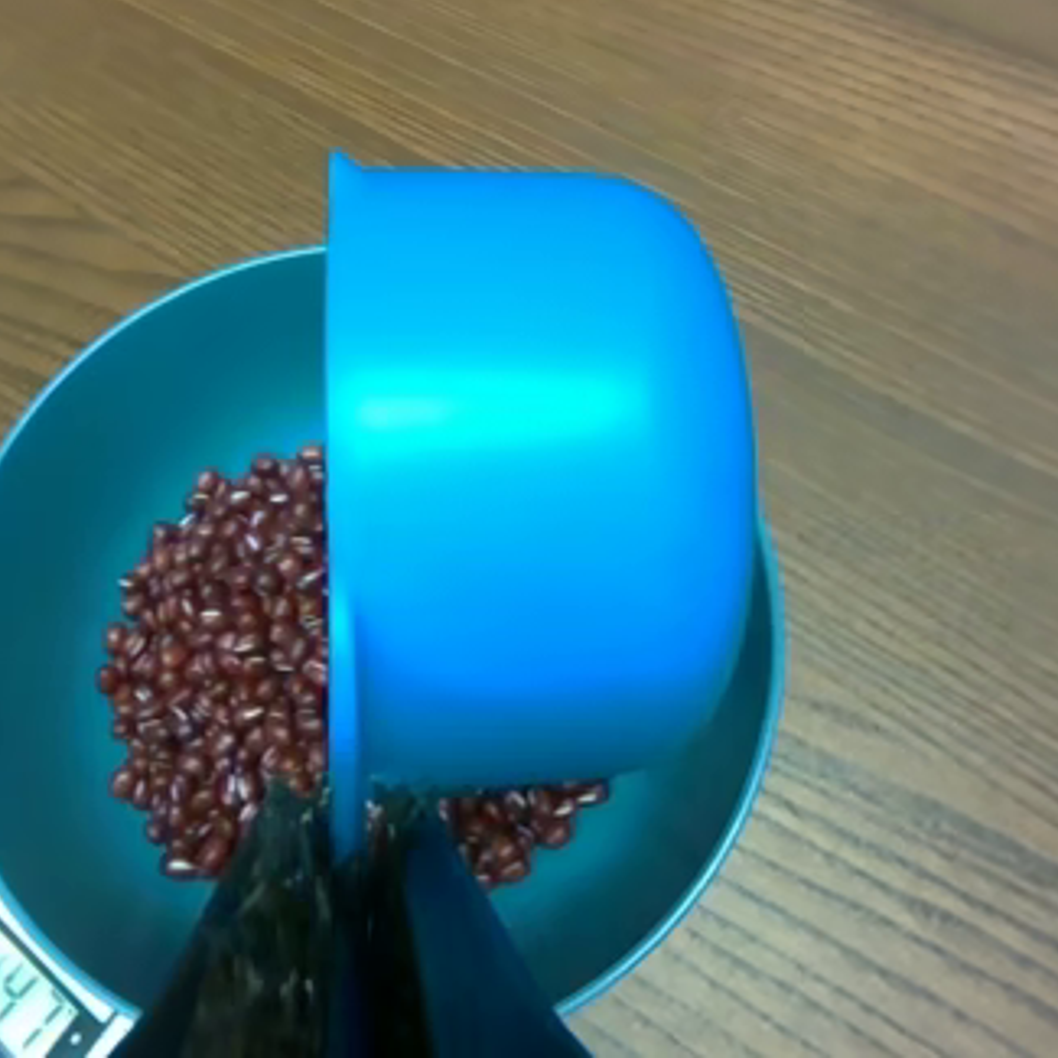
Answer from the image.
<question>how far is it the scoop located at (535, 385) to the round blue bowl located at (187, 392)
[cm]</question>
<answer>Just about 16.6cm.</answer>
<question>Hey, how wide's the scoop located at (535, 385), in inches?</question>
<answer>Around 1.8in across.</answer>
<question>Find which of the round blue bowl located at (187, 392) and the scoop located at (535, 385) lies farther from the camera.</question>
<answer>the round blue bowl</answer>
